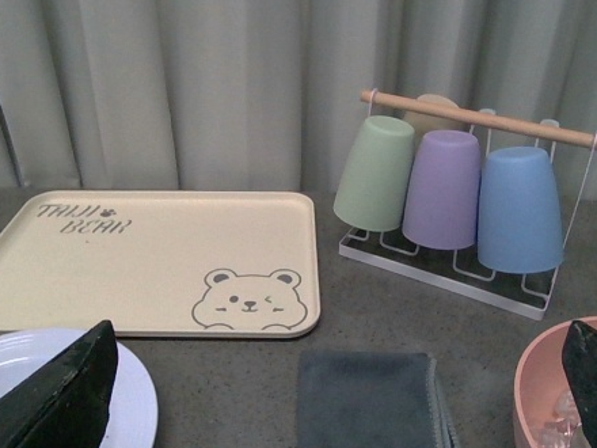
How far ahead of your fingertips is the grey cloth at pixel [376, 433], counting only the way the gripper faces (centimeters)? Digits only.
20.2
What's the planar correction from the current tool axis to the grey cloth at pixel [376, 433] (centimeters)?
right by 6.2 / down by 29.0
